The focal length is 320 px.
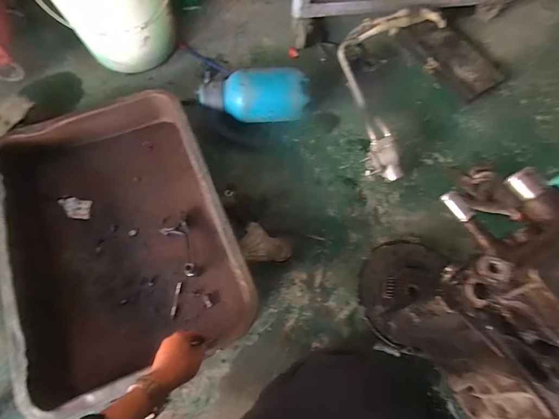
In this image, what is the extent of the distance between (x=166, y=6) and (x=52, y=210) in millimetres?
579

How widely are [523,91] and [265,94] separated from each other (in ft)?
2.449

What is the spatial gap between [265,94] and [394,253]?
487 millimetres

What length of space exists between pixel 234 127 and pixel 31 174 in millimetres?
483

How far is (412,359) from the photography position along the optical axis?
2.175 feet

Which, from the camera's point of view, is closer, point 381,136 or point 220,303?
point 220,303

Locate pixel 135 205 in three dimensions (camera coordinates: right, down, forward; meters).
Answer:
(-0.350, -0.010, 0.784)

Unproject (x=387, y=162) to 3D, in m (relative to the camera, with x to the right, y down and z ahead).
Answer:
(0.266, -0.115, 0.791)

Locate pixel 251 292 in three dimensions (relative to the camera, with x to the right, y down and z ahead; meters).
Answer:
(-0.055, 0.159, 0.616)

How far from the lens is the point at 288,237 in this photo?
0.749 meters

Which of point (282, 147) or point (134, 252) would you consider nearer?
point (134, 252)

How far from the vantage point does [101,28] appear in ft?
2.649

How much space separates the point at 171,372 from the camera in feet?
1.581

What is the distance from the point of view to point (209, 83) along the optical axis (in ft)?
2.659

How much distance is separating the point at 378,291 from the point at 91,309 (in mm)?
615

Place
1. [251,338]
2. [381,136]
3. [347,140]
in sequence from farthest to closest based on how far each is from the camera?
[347,140], [381,136], [251,338]

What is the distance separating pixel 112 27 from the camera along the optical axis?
0.803 metres

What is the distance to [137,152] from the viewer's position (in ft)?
2.711

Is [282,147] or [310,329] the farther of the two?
[282,147]

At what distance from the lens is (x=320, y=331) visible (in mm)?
689

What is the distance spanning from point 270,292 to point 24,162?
0.636 metres

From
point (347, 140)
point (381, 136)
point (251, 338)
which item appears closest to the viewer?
point (251, 338)

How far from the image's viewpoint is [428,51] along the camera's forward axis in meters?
0.963
